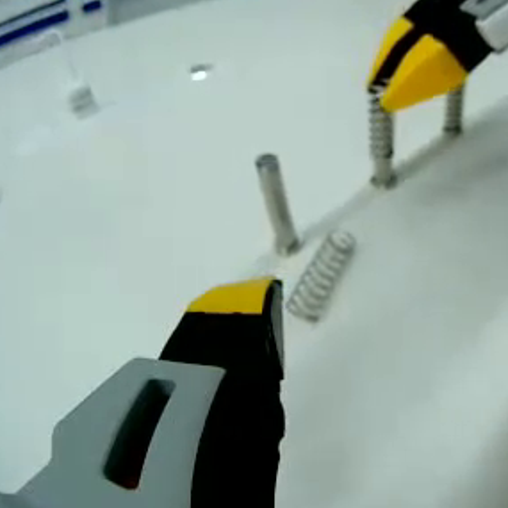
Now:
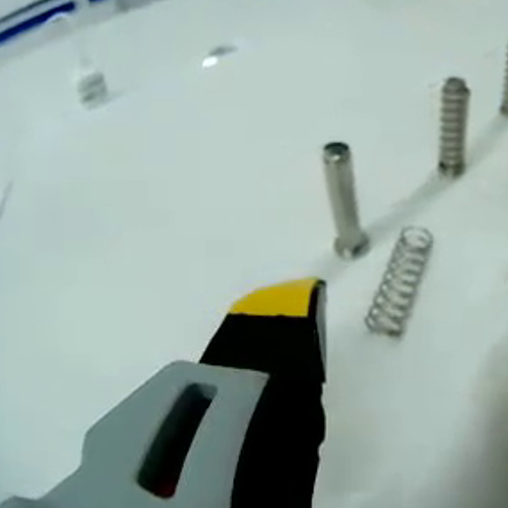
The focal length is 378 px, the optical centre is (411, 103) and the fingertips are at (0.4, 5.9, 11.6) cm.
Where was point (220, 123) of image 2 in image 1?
[192, 136]
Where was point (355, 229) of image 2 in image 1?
[289, 230]
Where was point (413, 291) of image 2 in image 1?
[332, 284]
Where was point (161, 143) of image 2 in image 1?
[140, 152]
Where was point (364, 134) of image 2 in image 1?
[309, 148]
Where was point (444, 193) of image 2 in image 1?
[375, 201]
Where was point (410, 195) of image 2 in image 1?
[344, 203]
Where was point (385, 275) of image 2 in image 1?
[308, 268]
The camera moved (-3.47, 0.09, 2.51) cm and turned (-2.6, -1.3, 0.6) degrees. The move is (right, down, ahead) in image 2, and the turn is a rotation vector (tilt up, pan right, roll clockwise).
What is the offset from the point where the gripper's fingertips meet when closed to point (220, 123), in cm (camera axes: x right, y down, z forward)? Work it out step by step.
In image 1: (192, 136)
Lens distortion: too large to triangulate
Depth by eye: about 27.0 cm
Right of the camera: about -15.0 cm
Down from the camera: about 1.6 cm
From the fingertips = (right, down, depth) - fingertips = (-15.0, 1.6, 27.0) - (0.4, 5.9, 11.6) = (-15.4, -4.3, 15.4) cm
Between the fingers? no
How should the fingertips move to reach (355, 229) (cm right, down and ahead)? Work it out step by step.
In image 1: (289, 230)
Lens distortion: too large to triangulate
Depth by eye: about 16.0 cm
Right of the camera: about -2.5 cm
Down from the camera: about 5.6 cm
From the fingertips = (right, down, depth) - fingertips = (-2.5, 5.6, 16.0) - (0.4, 5.9, 11.6) = (-2.9, -0.3, 4.4) cm
Between the fingers? no
